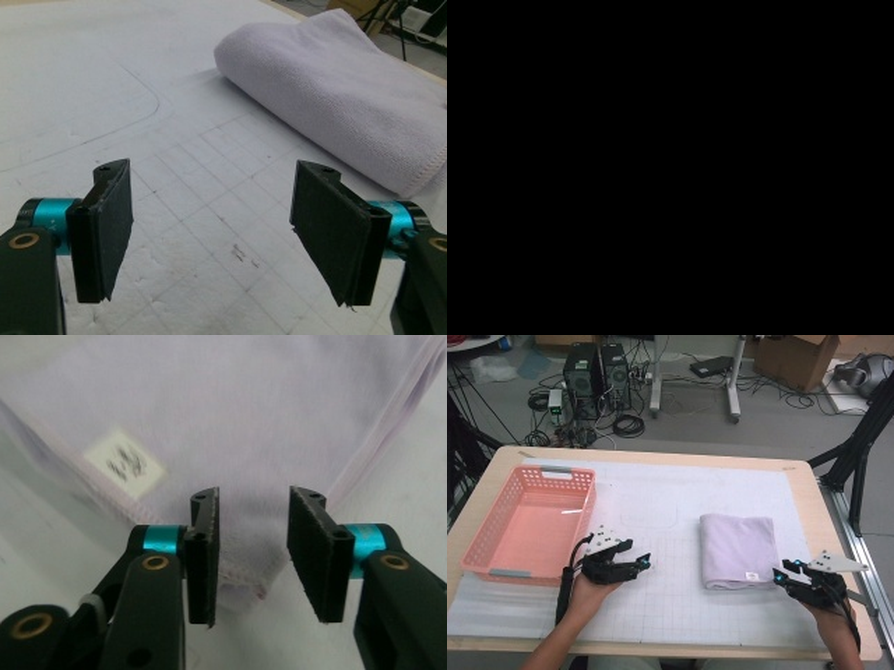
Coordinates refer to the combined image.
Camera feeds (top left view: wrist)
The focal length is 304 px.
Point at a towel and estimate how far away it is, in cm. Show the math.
Position in the image: (350, 91)
Edge pixels: (255, 24), (446, 159)
Size in pixels = √((446 − 255)² + (159 − 24)²) = 234 px
True size ≈ 16.9 cm
Distance = focal length × true size / size in pixels = 304 × 16.9 / 234 = 22.0 cm
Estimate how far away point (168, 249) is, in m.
0.15
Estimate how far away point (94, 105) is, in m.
0.22
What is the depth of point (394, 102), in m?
0.22
